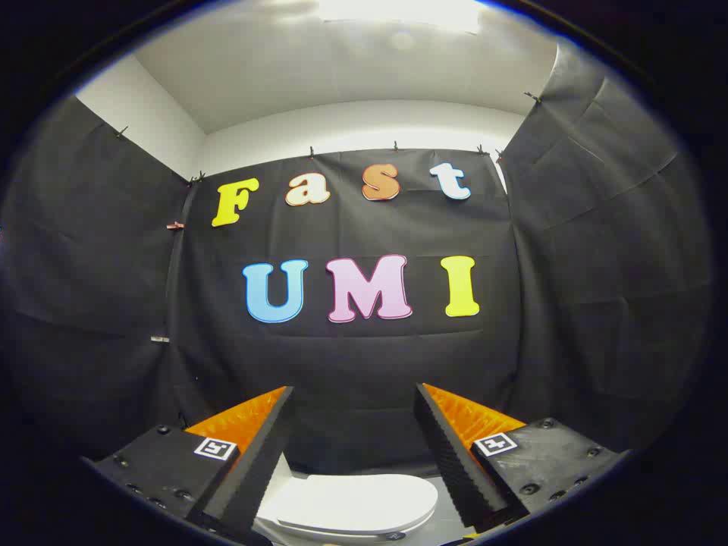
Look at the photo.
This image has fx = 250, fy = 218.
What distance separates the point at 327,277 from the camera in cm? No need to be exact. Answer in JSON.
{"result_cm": 107}
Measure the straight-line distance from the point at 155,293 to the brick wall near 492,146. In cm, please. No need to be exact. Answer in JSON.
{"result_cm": null}
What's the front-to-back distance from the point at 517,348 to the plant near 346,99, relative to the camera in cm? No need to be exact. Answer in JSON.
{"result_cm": null}
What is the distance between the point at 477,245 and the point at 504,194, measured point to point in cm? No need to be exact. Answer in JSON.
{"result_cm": 46}
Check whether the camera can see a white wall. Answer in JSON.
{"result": true}
